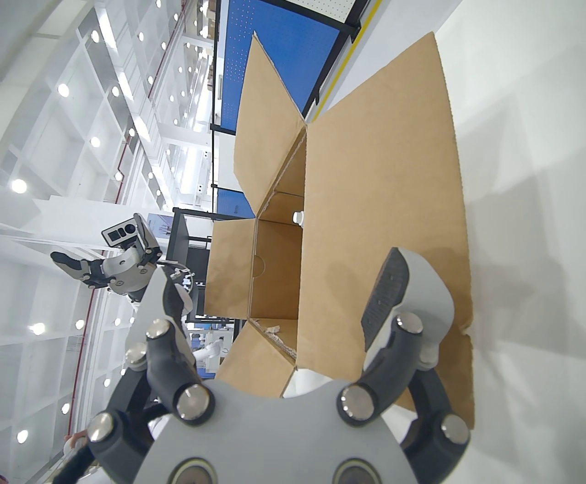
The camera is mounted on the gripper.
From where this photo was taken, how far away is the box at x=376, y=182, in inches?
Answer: 5
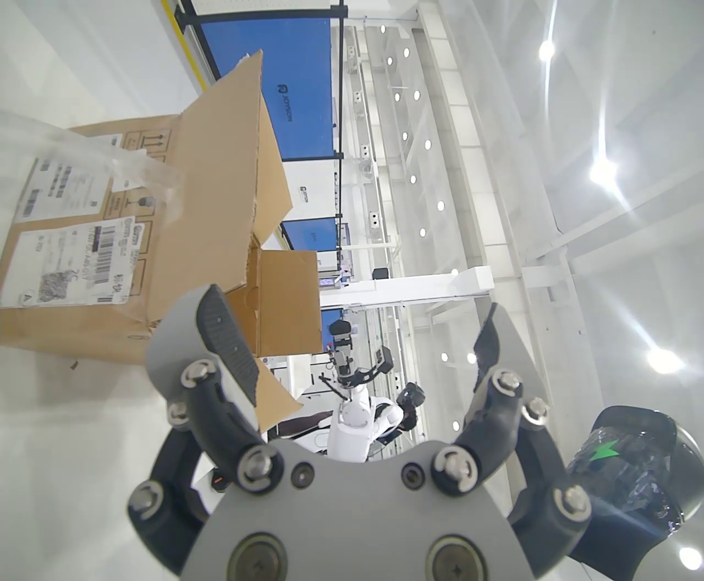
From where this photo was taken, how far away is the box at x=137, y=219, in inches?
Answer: 9
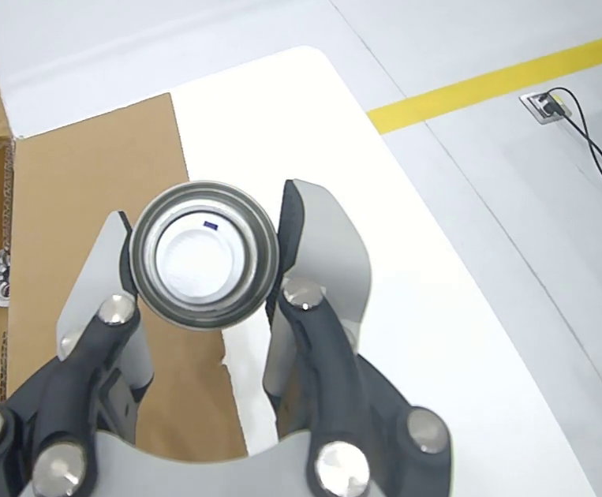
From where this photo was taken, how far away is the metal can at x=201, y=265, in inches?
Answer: 4
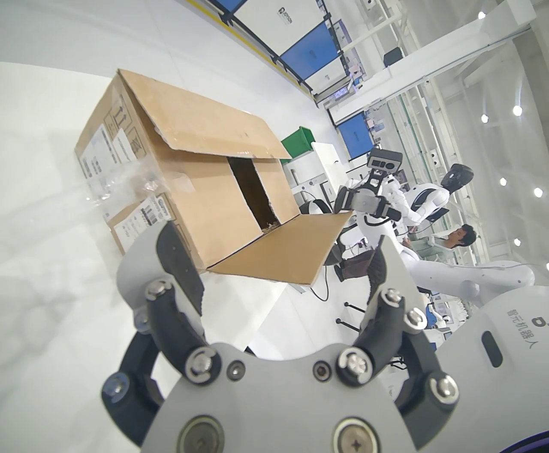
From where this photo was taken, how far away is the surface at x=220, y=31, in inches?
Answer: 86
